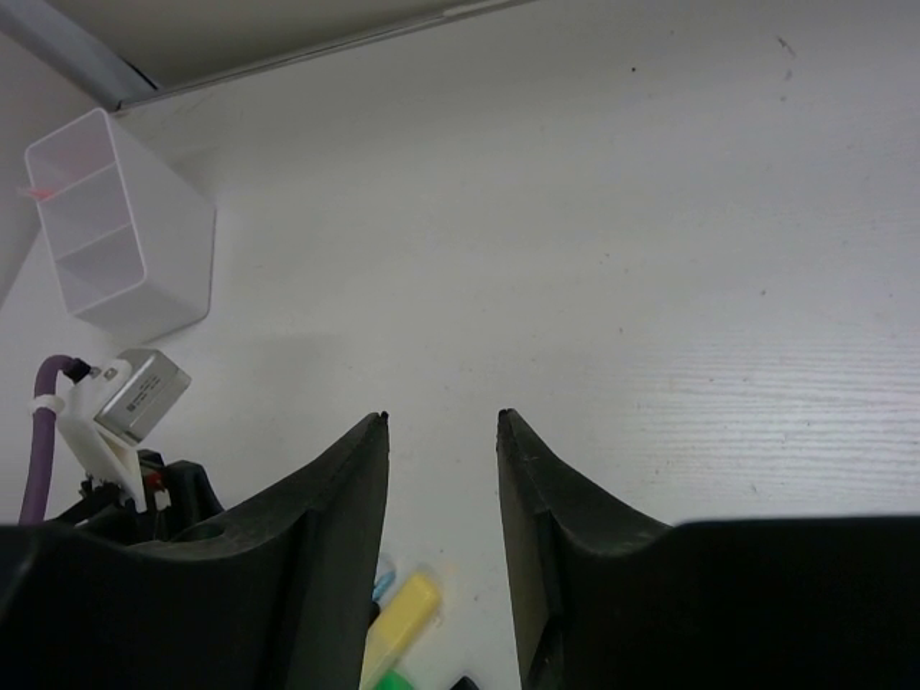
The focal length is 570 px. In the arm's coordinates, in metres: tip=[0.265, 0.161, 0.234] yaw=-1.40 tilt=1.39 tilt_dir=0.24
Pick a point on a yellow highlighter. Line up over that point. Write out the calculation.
Yellow highlighter: pixel (407, 614)
Where the gripper would land: (598, 547)
Error right in the image ≈ -0.114 m
Error up in the image ≈ -0.031 m
Image right, in the arm's axes = (cos(yaw), sin(yaw)) = (cos(-1.40), sin(-1.40)) = (0.170, -0.985)
Image up, in the arm's axes = (-sin(yaw), cos(yaw)) = (0.985, 0.170)
Move = error right · image right + error up · image up = -0.114 · (0.170, -0.985) + (-0.031) · (0.985, 0.170) = (-0.050, 0.107) m
New position = tip + move = (0.265, 0.161) + (-0.050, 0.107) = (0.215, 0.268) m
Length of the move = √((-0.050)² + 0.107²) = 0.118 m
Lined up to begin with (within 0.02 m)? 0.118 ≥ 0.02, so no
